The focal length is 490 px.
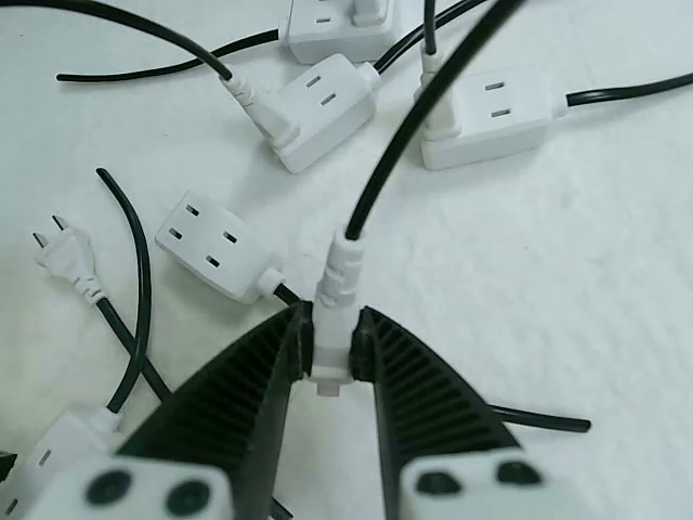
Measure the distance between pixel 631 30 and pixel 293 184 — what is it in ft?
0.50

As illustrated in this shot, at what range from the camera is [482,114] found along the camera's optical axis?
0.19 meters

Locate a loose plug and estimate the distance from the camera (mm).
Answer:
[61,252], 240 mm

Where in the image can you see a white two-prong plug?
[338,272]

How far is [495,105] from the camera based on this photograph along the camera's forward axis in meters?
0.19

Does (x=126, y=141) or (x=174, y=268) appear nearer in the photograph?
(x=174, y=268)

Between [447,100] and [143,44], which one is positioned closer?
[447,100]

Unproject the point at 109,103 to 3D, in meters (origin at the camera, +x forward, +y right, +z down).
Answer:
(0.267, -0.125, -0.081)

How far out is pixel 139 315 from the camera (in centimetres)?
22.0

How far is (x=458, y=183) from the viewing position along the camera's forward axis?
0.20 metres

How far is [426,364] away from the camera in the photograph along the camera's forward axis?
10.8cm

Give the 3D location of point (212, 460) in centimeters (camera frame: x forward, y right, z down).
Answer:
(8.1, -2.1, 3.4)

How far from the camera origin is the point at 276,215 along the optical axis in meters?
0.22

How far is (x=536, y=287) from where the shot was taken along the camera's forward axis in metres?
0.18

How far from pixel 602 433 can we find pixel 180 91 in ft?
0.79

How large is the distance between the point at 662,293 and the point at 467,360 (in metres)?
0.07

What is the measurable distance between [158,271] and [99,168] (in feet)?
0.22

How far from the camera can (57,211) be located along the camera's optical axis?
0.26 meters
